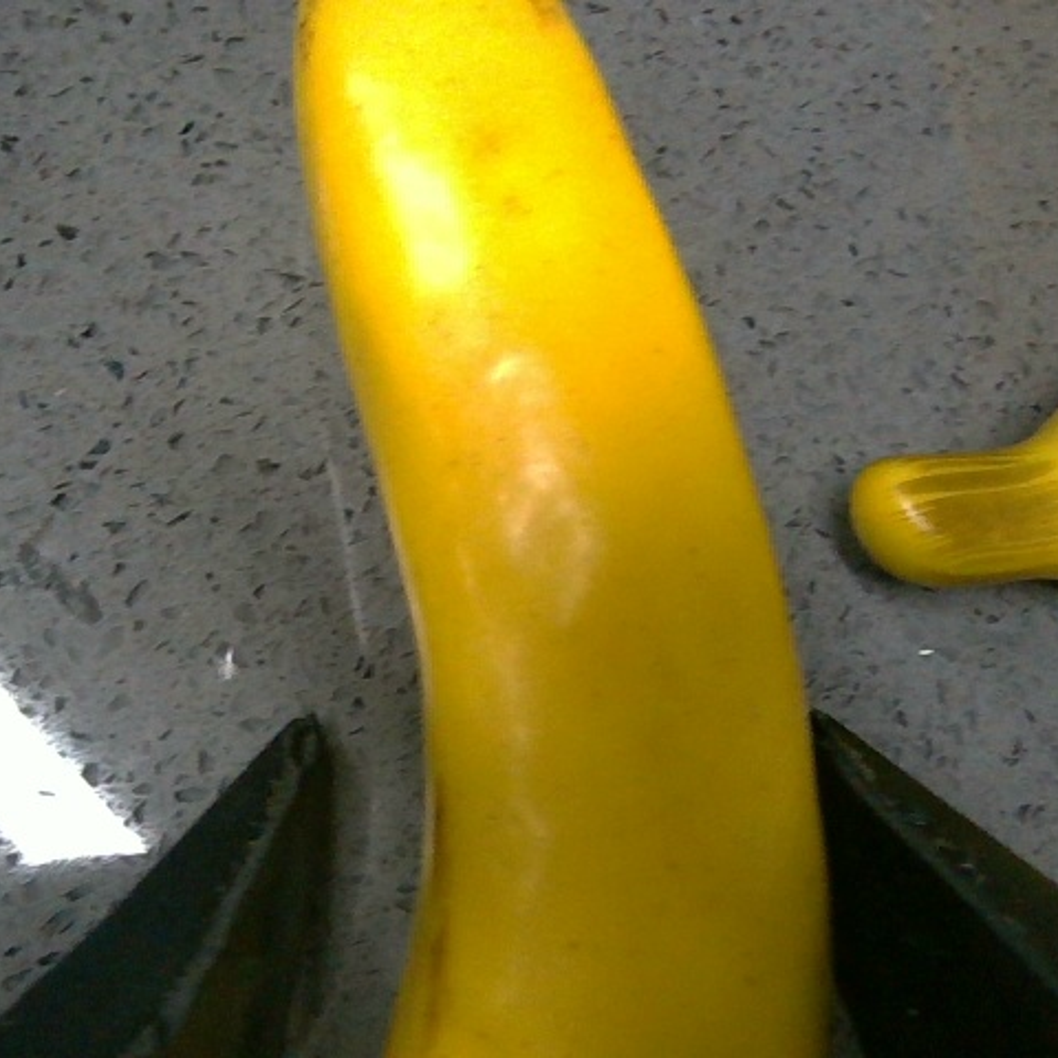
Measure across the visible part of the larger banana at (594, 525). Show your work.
True size: about 3.3 cm
Edge pixels: (396, 544), (762, 510)
Apparent size = sqrt((762 - 396)^2 + (544 - 510)^2) = 368 px
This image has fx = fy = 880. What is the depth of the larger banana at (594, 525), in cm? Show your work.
Depth = focal length * true size / apparent size = 880 * 3.3 / 368 = 7.9 cm
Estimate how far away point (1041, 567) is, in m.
0.112
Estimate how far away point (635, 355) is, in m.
0.076
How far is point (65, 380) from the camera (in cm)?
11.0
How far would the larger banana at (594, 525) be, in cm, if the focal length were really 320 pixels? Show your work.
Depth = focal length * true size / apparent size = 320 * 3.3 / 368 = 2.9 cm
